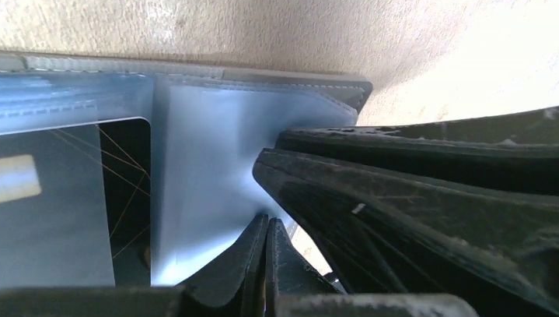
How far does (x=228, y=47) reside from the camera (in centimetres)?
9.4

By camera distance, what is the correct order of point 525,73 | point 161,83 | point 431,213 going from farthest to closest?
point 525,73 → point 161,83 → point 431,213

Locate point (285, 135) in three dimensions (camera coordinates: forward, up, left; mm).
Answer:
(113, 7, -2)

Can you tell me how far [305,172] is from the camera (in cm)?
8.8

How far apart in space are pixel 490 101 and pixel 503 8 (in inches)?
2.92

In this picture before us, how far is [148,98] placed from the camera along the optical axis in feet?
0.278

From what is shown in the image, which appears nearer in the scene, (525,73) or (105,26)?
(105,26)

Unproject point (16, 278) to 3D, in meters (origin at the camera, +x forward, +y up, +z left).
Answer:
(0.086, -0.031, 0.068)

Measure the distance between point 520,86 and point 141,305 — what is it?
0.887 feet

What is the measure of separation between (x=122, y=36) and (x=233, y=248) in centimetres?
6.4

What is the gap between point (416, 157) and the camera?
0.082m

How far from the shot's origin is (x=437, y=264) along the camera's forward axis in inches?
2.39

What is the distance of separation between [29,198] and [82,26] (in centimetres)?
4.0

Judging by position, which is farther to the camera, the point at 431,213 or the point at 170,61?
the point at 170,61

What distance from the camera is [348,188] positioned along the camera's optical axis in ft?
0.252

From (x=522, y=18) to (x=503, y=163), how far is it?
0.145 m

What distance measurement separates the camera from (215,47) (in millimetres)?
92

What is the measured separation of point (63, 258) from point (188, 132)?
0.158 feet

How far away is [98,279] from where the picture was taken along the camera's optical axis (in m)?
0.102

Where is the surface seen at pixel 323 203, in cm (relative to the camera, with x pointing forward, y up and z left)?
(8.5, -1.2, -1.1)

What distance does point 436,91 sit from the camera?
169 millimetres

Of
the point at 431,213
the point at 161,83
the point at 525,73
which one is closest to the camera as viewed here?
the point at 431,213

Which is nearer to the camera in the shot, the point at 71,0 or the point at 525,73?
the point at 71,0
